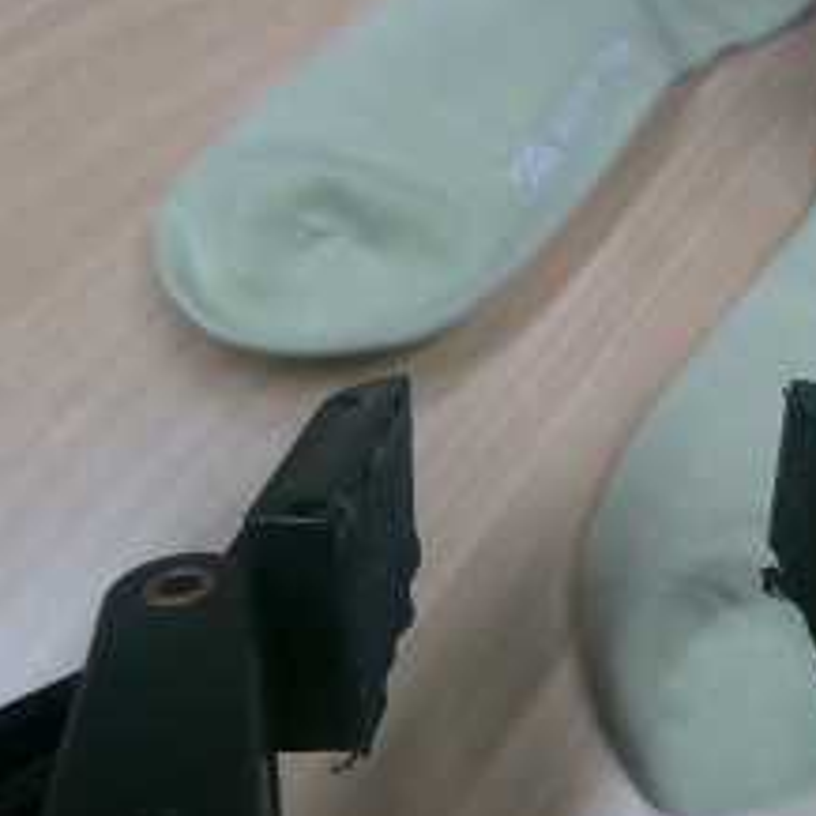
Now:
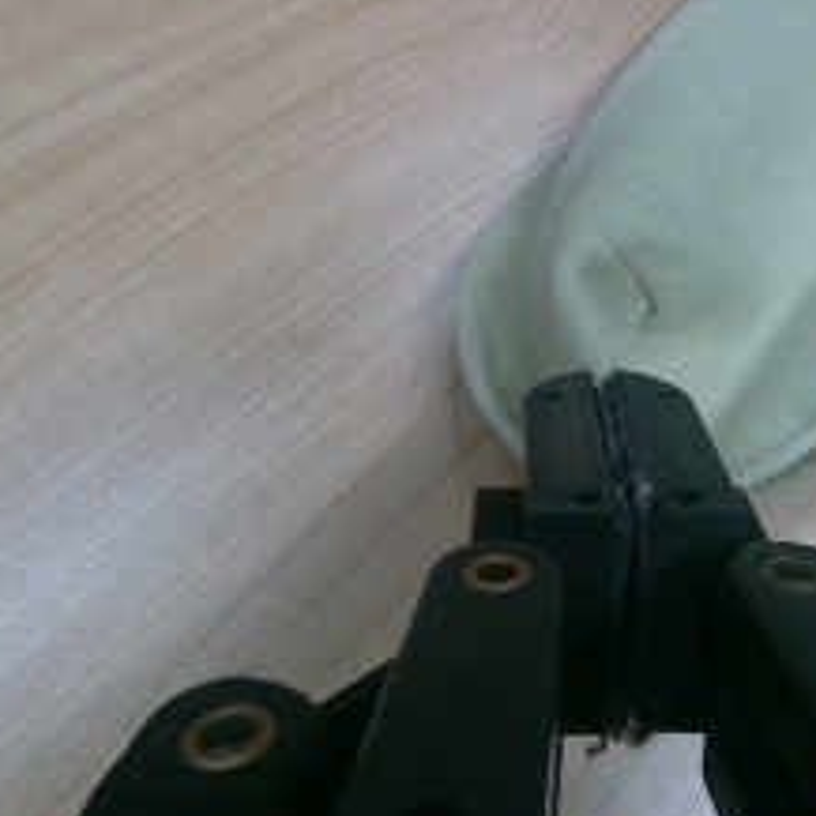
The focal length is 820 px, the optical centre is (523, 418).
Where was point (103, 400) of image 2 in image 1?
out of view
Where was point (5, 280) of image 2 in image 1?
out of view
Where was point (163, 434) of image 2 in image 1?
out of view
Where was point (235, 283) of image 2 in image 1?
out of view
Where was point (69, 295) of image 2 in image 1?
out of view
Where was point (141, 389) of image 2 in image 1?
out of view
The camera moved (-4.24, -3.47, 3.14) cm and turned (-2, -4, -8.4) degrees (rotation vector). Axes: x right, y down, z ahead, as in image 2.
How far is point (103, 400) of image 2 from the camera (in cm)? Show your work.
In image 1: out of view, so can't triangulate
Depth ≈ 12.9 cm
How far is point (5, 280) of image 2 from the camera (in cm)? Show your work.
In image 1: out of view, so can't triangulate
Depth ≈ 13.3 cm
